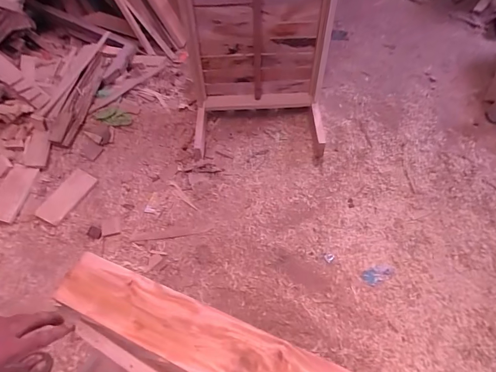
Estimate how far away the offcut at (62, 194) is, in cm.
137.2
